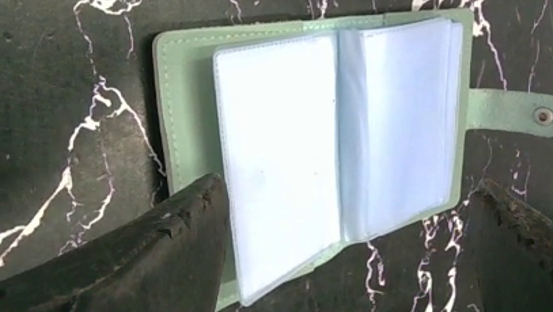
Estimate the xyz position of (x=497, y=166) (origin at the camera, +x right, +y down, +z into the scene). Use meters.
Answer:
(0.126, 0.006, 0.323)

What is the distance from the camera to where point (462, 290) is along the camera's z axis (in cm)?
33.4

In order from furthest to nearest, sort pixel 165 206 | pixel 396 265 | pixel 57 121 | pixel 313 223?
pixel 396 265 > pixel 313 223 > pixel 57 121 > pixel 165 206

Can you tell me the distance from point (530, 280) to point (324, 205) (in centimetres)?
15.4

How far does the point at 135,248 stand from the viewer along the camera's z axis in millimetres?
99

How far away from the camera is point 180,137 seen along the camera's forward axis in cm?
21.0

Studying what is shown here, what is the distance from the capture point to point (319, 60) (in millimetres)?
228

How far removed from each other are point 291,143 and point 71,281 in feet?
0.483

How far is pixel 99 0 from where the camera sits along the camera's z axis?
188 millimetres

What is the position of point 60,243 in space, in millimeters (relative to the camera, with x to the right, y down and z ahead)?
(-69, 28, 203)

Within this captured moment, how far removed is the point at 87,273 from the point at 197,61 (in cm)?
12.7

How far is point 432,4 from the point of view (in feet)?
0.868

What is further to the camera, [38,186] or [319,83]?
[319,83]

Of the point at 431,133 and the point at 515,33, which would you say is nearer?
the point at 431,133

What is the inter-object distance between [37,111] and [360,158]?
12.6cm

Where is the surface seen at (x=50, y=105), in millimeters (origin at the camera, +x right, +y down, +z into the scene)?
(-68, -16, 190)

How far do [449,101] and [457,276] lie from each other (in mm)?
111

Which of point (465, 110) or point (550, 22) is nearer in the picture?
point (465, 110)

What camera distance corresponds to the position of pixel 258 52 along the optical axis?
20.7 centimetres

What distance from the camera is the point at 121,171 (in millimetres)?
207

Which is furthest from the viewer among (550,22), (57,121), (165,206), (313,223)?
(550,22)

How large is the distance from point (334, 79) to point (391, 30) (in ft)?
0.102

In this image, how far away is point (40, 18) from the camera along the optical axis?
0.181 meters
